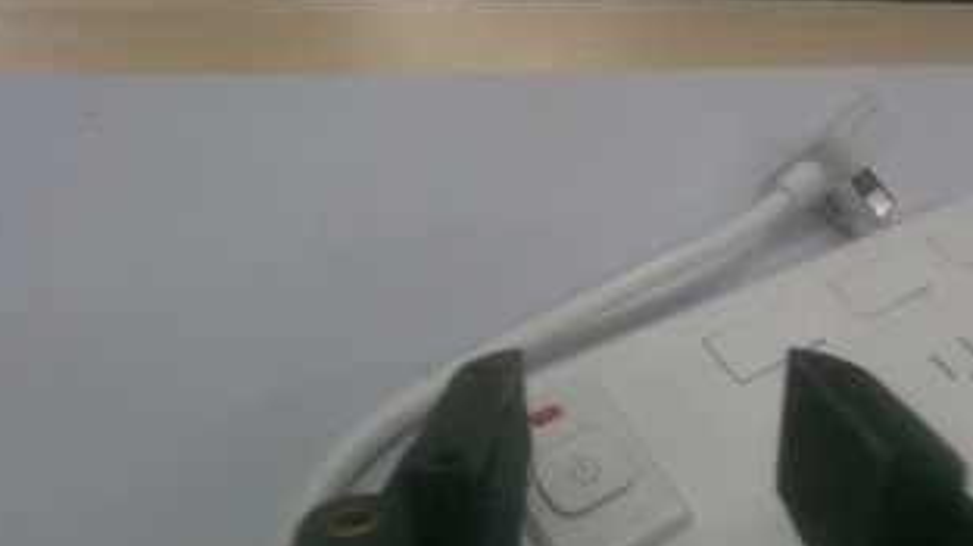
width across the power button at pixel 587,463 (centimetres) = 1.4
